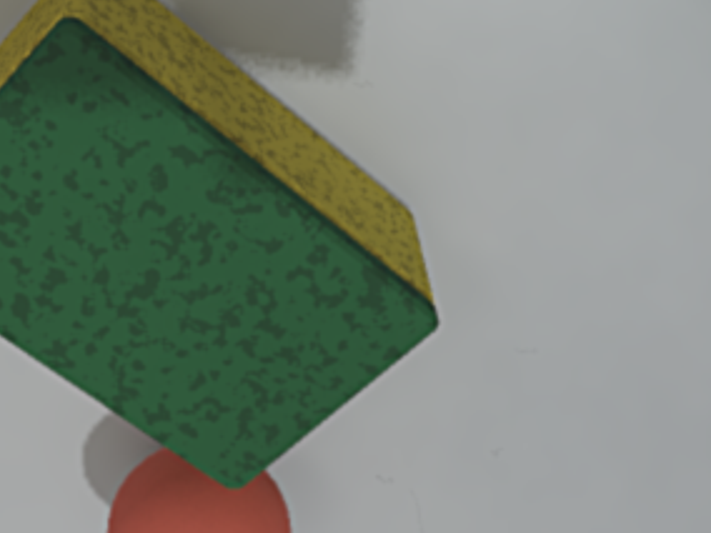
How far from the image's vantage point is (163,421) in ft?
0.81

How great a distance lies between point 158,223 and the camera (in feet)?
0.73

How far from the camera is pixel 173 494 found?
272 millimetres

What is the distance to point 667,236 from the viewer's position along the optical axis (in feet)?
0.92

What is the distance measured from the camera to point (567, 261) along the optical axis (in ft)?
0.93

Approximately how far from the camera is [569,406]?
30.5 centimetres

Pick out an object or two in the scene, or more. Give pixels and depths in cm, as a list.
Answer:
- sponge (158,228): 22.2 cm

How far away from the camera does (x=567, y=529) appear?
327 millimetres

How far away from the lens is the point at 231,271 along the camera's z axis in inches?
8.97
